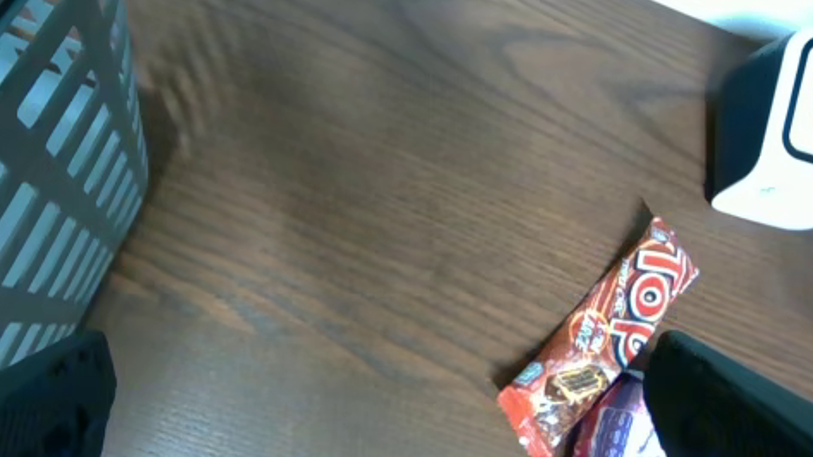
- Need to know how long the orange-red candy bar is before moving on.
- approx. 0.164 m
- From the camera, how far is the orange-red candy bar?
- approx. 0.347 m
